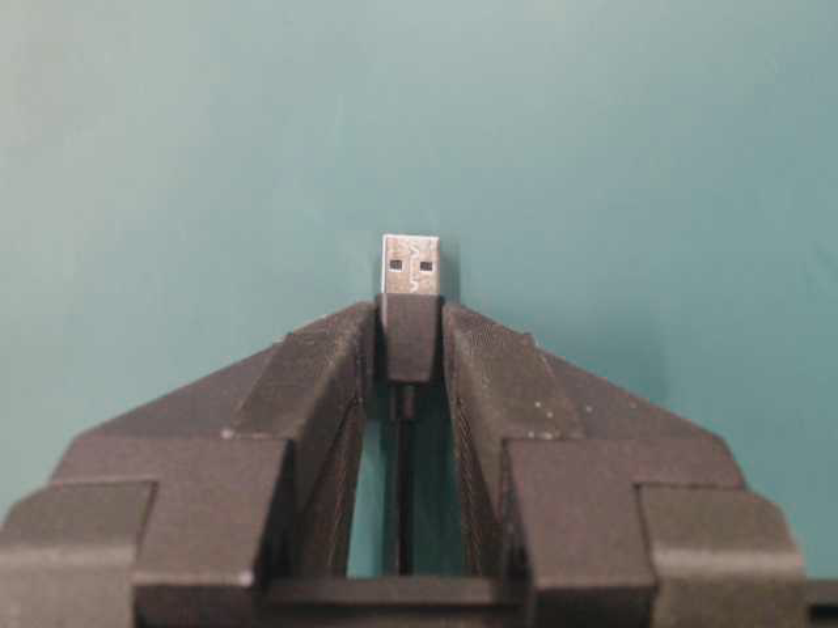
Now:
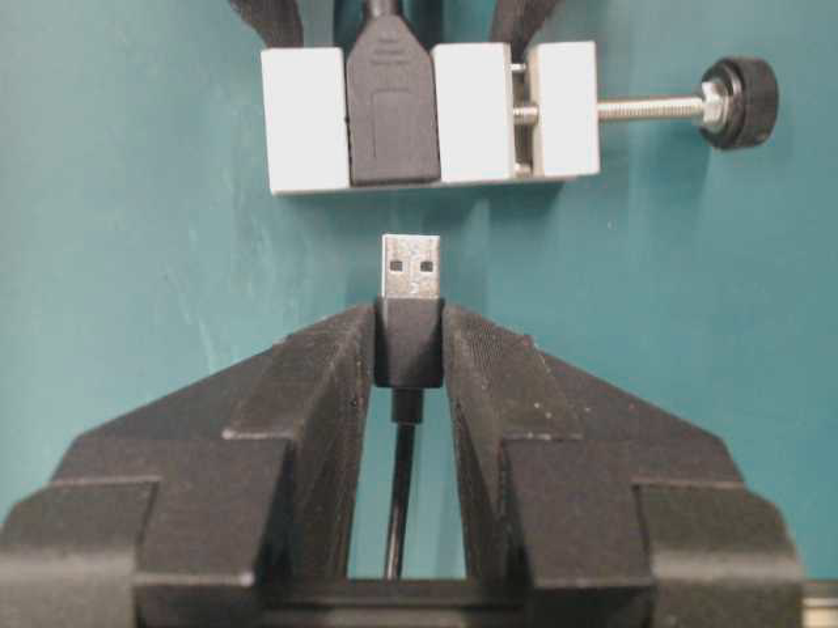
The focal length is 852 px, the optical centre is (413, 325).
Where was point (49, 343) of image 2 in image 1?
out of view
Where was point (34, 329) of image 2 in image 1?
out of view
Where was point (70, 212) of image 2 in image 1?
out of view
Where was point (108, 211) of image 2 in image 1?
out of view
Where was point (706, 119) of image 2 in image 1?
out of view
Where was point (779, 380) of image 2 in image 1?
out of view
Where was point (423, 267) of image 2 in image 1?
moved
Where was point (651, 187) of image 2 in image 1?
out of view
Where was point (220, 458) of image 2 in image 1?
on the gripper
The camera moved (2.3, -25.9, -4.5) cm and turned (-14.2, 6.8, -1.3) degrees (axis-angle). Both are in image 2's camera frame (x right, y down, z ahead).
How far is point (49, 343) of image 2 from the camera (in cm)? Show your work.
In image 1: out of view, so can't triangulate
Depth ≈ 15.6 cm
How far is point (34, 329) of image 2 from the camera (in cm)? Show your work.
In image 1: out of view, so can't triangulate
Depth ≈ 15.5 cm
